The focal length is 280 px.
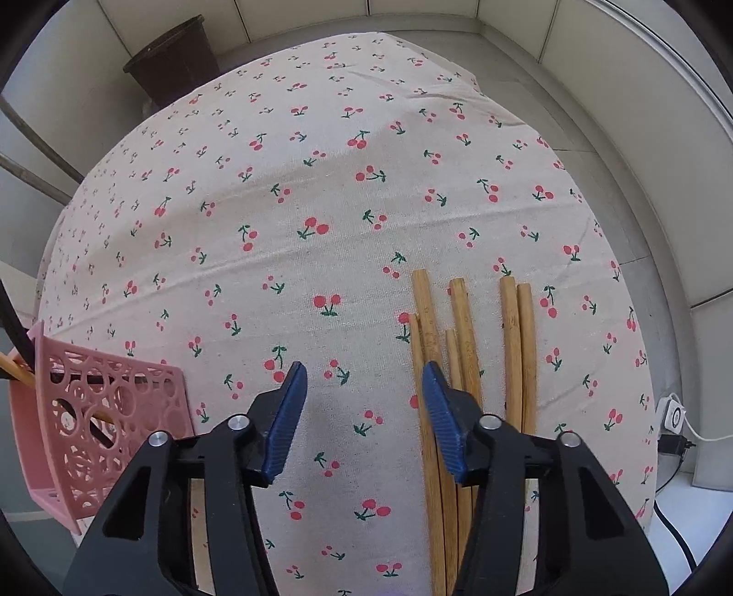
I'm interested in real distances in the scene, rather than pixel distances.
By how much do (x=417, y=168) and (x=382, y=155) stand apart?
23mm

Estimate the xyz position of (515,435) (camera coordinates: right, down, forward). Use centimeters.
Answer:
(4.5, 4.1, 7.0)

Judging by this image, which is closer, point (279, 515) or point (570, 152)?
point (279, 515)

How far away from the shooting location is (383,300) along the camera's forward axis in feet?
0.463

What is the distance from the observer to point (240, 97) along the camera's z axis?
0.195m

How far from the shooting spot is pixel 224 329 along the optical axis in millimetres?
144

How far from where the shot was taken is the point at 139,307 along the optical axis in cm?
15.3

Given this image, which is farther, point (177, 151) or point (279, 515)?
point (177, 151)

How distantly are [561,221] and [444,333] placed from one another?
0.112 meters

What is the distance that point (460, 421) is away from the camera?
0.080 meters

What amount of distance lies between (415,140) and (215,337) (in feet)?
0.570

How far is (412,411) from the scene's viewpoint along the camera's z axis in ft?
0.412

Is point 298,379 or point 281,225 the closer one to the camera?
point 298,379

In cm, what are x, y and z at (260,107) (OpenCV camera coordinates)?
(-8.8, -16.0, 18.5)

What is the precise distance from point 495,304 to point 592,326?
2.73 inches

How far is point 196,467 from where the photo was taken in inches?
2.39

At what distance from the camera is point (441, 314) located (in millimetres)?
137
